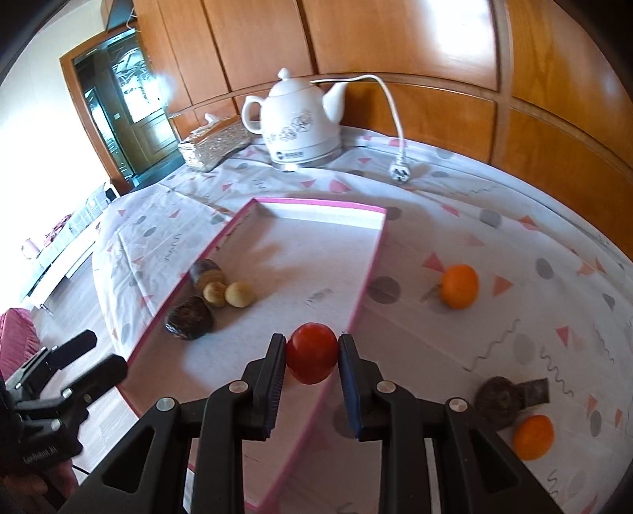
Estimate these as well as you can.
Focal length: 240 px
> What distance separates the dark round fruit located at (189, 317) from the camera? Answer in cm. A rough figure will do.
21 centimetres
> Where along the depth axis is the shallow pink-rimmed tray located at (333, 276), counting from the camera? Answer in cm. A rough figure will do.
24 centimetres
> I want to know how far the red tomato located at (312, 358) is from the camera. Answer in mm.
105 millimetres
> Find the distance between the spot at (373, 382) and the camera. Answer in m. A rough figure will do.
0.08 metres
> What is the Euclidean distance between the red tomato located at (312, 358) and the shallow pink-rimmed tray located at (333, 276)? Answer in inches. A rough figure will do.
6 inches
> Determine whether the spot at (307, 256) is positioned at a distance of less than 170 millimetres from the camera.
Nope
